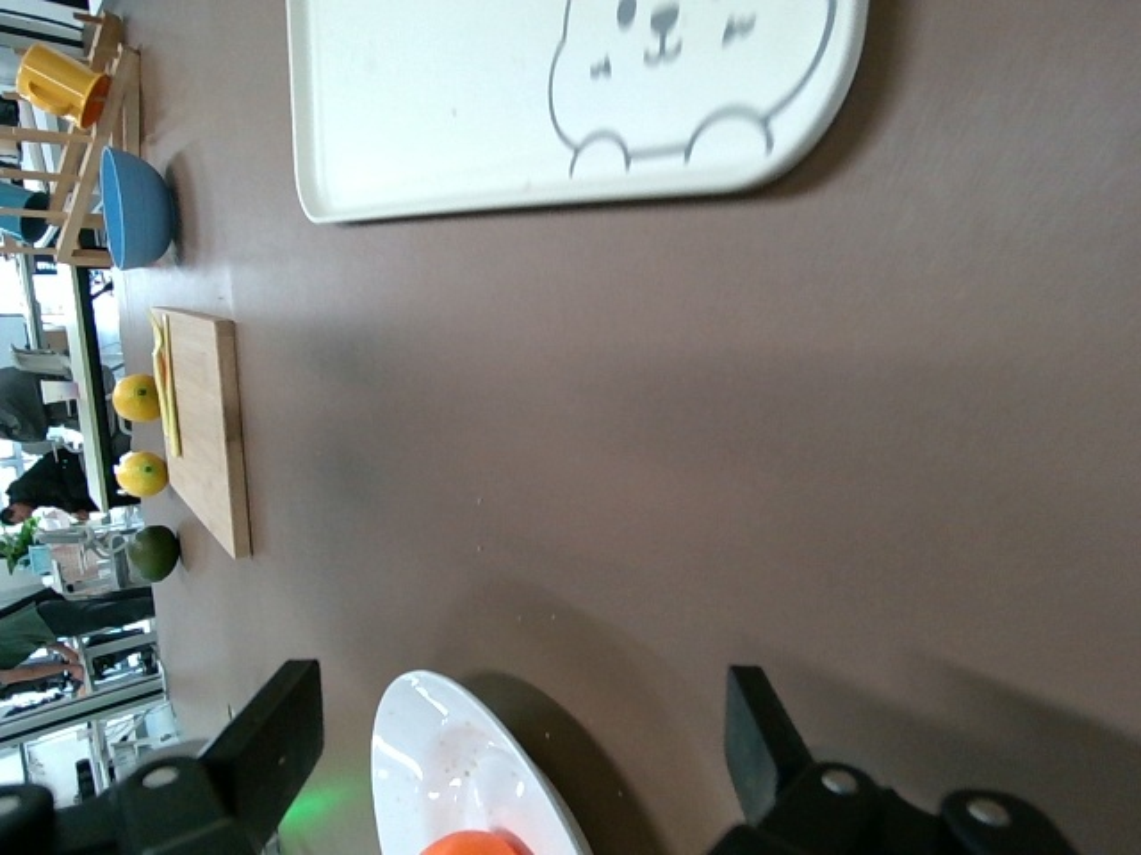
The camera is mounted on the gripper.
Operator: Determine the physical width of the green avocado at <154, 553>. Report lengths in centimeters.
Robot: 7.2 centimetres.
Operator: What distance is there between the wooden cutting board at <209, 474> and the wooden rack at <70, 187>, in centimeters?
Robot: 52.3 centimetres.
